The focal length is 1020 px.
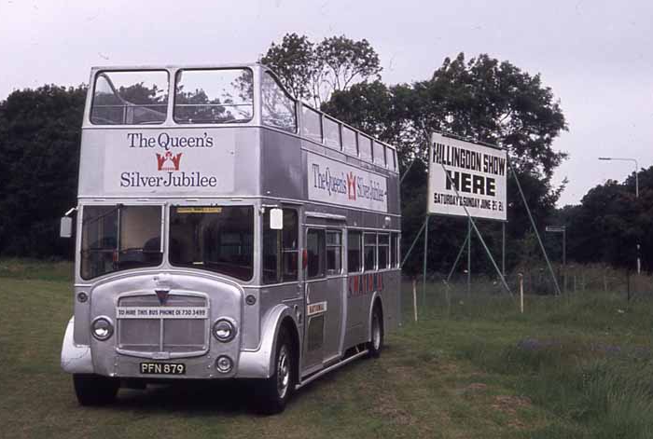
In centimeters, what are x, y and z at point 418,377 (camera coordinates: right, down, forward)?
(143, 245, 1576)

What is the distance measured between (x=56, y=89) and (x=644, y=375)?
53.9 metres

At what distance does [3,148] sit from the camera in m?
56.9

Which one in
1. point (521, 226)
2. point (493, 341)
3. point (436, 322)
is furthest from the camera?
point (521, 226)

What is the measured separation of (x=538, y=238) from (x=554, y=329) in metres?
9.59

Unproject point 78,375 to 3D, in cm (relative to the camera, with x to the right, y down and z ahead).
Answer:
(-293, 184, 1201)

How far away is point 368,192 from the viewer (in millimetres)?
18107

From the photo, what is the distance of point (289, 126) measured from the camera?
1316 centimetres

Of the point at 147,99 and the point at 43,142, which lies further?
the point at 43,142

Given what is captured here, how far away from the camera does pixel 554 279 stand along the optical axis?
30.9 meters

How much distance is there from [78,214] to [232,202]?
182cm

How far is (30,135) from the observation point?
5696 cm

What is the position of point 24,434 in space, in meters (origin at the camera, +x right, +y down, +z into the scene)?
(-3.13, 2.23, 10.53)

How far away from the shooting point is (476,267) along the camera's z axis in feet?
134

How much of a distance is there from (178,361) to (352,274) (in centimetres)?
564

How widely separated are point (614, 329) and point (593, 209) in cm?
5084

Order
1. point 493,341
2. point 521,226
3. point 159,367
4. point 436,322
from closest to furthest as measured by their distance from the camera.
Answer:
point 159,367 < point 493,341 < point 436,322 < point 521,226

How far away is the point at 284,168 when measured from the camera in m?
12.6

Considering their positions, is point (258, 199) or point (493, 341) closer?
point (258, 199)

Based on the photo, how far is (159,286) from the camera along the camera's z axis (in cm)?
1145

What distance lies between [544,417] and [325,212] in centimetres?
461

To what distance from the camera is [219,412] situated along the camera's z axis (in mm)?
12124

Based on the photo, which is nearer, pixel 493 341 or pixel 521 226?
pixel 493 341
